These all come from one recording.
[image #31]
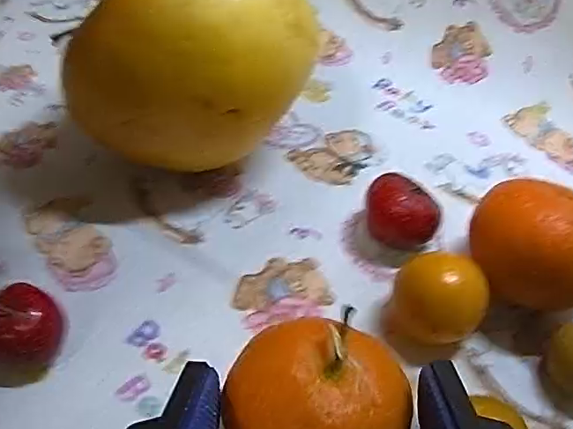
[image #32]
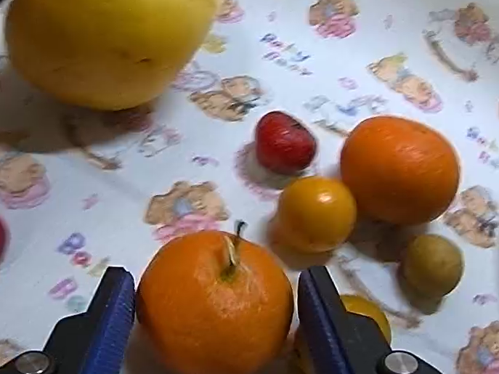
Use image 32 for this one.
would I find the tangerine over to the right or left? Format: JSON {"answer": "right"}
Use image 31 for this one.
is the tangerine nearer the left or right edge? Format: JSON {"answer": "right"}
